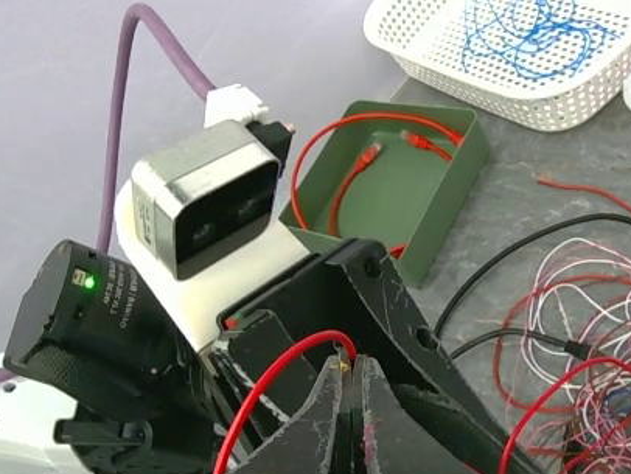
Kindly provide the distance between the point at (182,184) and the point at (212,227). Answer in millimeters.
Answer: 21 mm.
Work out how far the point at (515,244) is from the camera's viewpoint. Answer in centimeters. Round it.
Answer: 60 cm.
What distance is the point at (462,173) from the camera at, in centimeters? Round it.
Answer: 65 cm.
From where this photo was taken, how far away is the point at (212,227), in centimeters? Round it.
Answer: 20 cm.
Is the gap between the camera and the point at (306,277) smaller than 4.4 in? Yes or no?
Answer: No.
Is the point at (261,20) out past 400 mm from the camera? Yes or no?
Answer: Yes.
